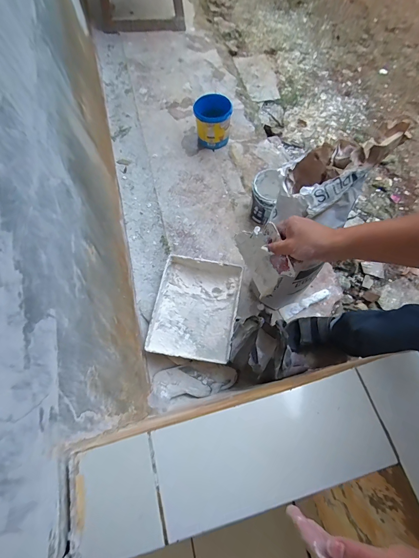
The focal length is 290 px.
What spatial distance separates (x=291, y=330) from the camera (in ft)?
3.178

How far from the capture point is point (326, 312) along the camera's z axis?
105.9 centimetres

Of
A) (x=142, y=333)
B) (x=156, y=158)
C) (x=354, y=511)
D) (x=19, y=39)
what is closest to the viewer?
(x=354, y=511)

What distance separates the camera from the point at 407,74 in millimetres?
1769

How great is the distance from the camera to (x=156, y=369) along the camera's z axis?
96.7cm

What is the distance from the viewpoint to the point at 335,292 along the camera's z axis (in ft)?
3.516

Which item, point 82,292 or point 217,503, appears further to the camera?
point 82,292

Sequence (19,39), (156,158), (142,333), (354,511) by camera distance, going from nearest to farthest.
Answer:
(354,511) → (19,39) → (142,333) → (156,158)

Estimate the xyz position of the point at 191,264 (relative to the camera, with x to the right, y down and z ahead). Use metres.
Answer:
(-0.068, -0.055, 1.090)

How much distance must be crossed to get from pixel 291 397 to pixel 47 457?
31.6 cm

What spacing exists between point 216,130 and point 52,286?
1.104m

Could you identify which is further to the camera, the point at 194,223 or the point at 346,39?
the point at 346,39

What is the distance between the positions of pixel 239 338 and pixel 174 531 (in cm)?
53.7

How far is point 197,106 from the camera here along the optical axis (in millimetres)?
1266

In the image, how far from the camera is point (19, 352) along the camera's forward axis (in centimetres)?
34.0

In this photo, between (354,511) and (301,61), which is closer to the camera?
(354,511)

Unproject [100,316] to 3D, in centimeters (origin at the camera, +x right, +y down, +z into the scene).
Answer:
(-24.4, 8.4, 64.0)

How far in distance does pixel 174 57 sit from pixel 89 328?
5.746ft

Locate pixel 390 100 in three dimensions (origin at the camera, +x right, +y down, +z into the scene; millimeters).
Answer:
(1065, -1050, 1673)

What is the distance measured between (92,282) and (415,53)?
247.0 cm

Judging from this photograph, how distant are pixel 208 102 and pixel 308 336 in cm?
107.1

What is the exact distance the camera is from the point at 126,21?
1.755 m

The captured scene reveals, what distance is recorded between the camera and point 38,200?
0.489 meters
